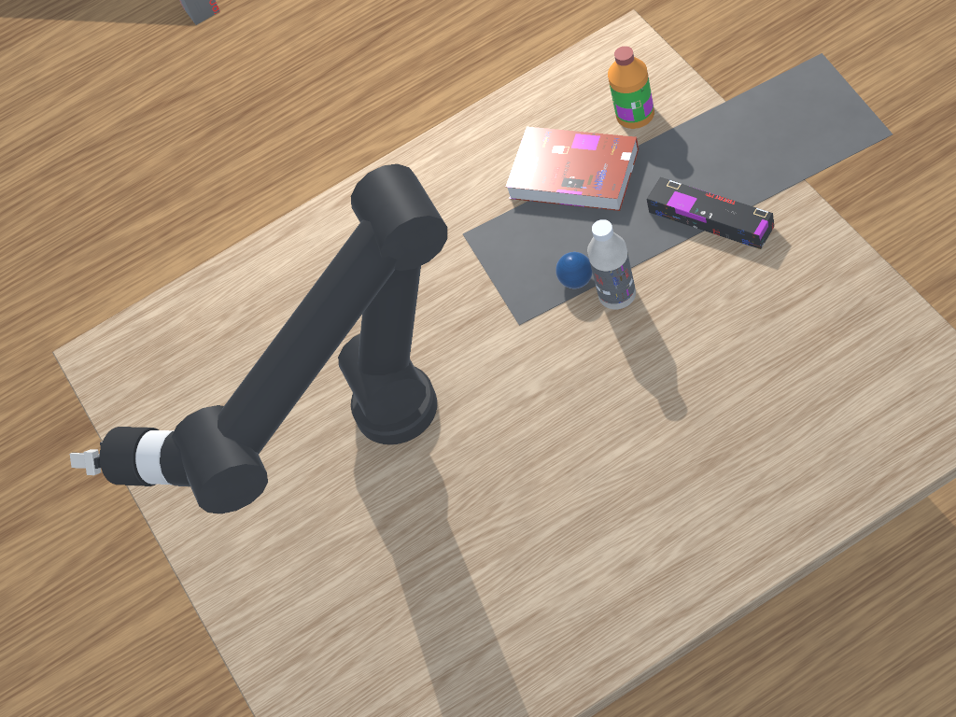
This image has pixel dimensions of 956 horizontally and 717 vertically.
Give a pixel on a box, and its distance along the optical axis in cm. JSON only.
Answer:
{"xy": [710, 213], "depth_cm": 271.7}

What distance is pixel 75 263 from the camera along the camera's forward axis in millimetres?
3928

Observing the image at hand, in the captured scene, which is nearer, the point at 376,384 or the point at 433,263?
the point at 376,384

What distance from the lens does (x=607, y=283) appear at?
2644 millimetres

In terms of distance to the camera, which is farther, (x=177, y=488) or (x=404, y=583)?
(x=177, y=488)

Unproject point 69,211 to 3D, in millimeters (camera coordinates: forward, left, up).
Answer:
(4019, 927, 334)

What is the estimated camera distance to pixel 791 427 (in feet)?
8.285

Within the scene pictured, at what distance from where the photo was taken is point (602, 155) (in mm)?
2829

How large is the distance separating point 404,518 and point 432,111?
1602mm

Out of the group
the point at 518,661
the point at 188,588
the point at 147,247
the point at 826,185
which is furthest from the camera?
the point at 147,247

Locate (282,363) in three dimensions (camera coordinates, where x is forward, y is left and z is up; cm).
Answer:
(230.9, 25.5, -0.7)

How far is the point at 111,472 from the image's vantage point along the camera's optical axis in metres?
2.378

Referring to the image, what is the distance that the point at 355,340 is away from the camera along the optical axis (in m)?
2.588

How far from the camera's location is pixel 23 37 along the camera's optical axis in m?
4.375

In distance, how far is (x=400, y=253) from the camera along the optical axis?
233.6 cm

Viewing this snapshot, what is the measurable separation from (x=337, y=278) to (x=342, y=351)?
296 mm

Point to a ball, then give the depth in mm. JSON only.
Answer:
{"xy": [573, 270], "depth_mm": 2690}

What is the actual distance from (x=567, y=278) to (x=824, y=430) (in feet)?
1.509

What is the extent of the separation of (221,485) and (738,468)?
733 millimetres
